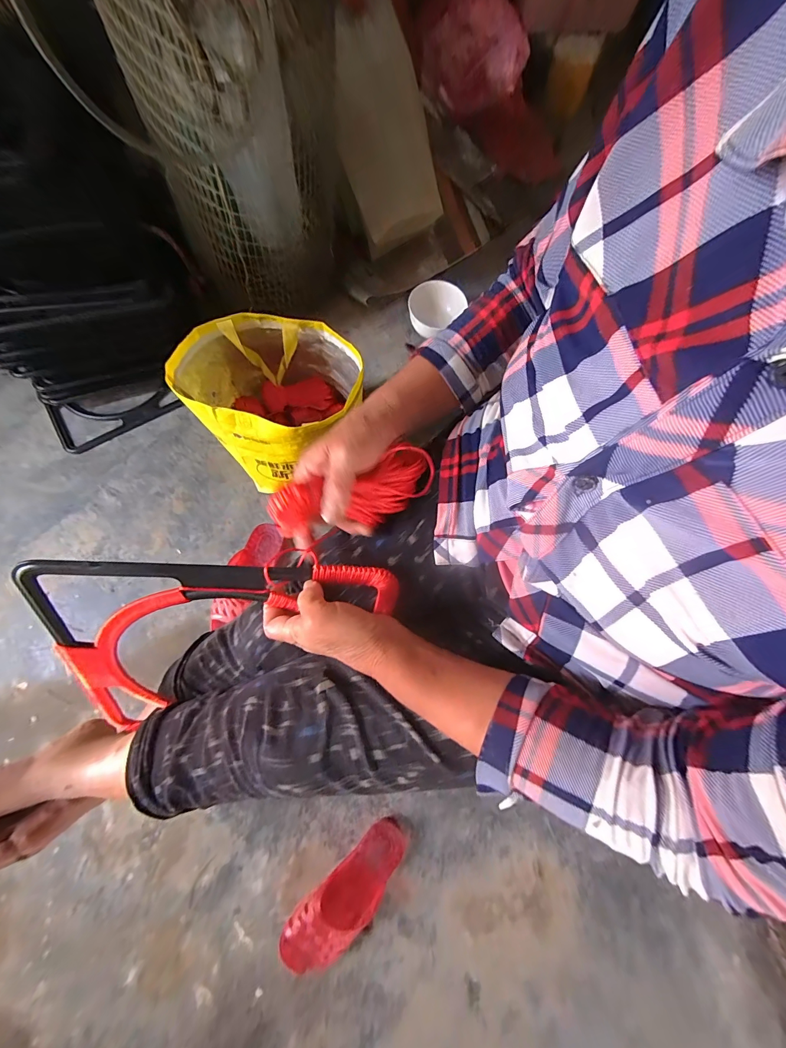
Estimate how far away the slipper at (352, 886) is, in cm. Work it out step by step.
Edges: (407, 834), (284, 965)
Real size across the line of sight ≈ 27.7 cm
Size in pixels = √((407 - 284)² + (965 - 834)²) = 180 px
Focal length ≈ 360 px
Depth = focal length × real size / size in pixels = 360 × 27.7 / 180 = 55.4 cm
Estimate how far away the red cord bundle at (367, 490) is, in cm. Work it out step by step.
Edges: (274, 523), (434, 468)
Real size across the line of sight ≈ 16.0 cm
Size in pixels = √((434 - 274)² + (523 - 468)²) = 169 px
Depth = focal length × real size / size in pixels = 360 × 16.0 / 169 = 34.1 cm
